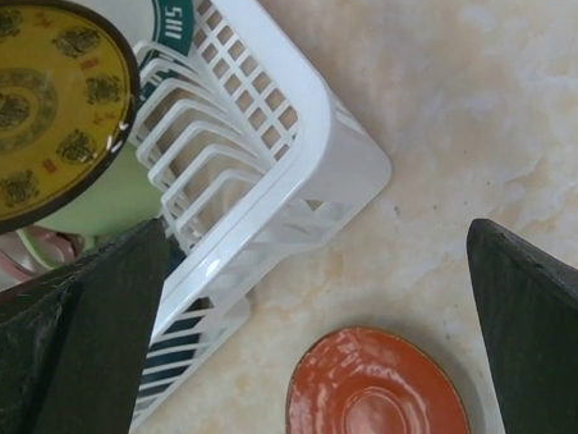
**Side offset from my fingertips to the orange plate seen at (374, 406) in meters? No need to be exact. Tell me briefly.**
It comes to 0.03 m right.

**What is the separation between the fingertips and the yellow plate seen at (9, 69) in meters? No need to be exact. Tell me briefly.**
Looks like 0.22 m.

